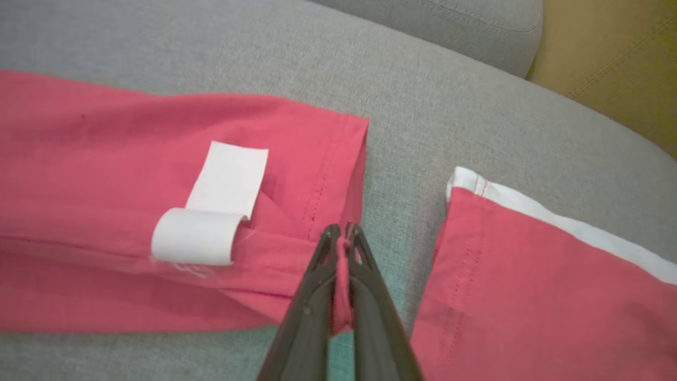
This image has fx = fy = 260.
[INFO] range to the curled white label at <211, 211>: 9.4 cm.
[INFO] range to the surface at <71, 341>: 10.8 cm.
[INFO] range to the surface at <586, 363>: 10.7 cm.
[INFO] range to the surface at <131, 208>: 10.9 cm.
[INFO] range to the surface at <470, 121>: 19.2 cm.
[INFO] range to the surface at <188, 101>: 13.1 cm.
